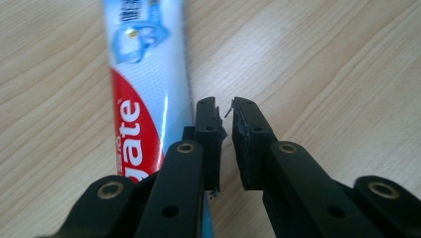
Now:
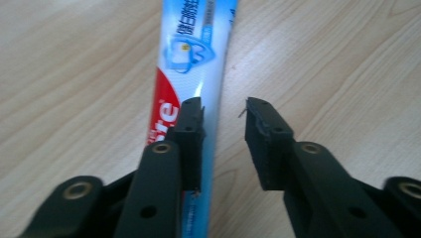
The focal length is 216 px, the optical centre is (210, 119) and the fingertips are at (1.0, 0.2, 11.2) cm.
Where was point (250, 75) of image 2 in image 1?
[228, 67]
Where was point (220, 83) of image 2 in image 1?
[187, 71]
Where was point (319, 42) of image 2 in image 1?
[307, 28]
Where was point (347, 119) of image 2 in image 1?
[340, 116]
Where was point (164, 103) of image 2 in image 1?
[123, 102]
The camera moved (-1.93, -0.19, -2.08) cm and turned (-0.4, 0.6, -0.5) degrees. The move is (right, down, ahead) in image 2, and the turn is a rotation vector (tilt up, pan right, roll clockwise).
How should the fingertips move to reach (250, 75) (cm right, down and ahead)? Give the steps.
In image 1: (228, 67)
Lens distortion: small
With the camera's turn undone = (228, 67) rotated by (0.4, -0.6, 0.5) degrees = (226, 66)
Shift in x = 226 - 250 = -24 px
Pixels from centre = 226 - 210 = 16 px
Depth = (focal length * move right - pixels from centre * move ahead) / shift = (216 * (-1.93) - 16 * (-2.08)) / (-24) = (-416.88 - (-33.28)) / (-24) = -383.6 / (-24) = 16.0 cm
Right of the camera = (x - centre x) * depth / focal length = (250 - 210) * 16.0 / 216 = 3.0 cm
Down from the camera = (y - centre y) * depth / focal length = (75 - 119) * 16.0 / 216 = -3.3 cm
From the fingertips = (right, down, depth) - fingertips = (3.0, -3.3, 16.0) - (1.0, 0.2, 11.2) = (2.0, -3.5, 4.8) cm
Between the fingers? no
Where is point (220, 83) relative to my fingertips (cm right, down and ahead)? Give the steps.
In image 1: (187, 71)
Lens distortion: small
With the camera's turn undone = (187, 71) rotated by (0.4, -0.6, 0.5) degrees = (185, 69)
Shift in x = 185 - 220 = -35 px
Pixels from centre = 185 - 210 = -25 px
Depth = (focal length * move right - pixels from centre * move ahead) / shift = (216 * (-1.93) - (-25) * (-2.08)) / (-35) = (-416.88 - 52) / (-35) = -468.88 / (-35) = 13.4 cm
Right of the camera = (x - centre x) * depth / focal length = (220 - 210) * 13.4 / 216 = 0.6 cm
Down from the camera = (y - centre y) * depth / focal length = (83 - 119) * 13.4 / 216 = -2.2 cm
From the fingertips = (right, down, depth) - fingertips = (0.6, -2.2, 13.4) - (1.0, 0.2, 11.2) = (-0.4, -2.4, 2.2) cm
Between the fingers? no
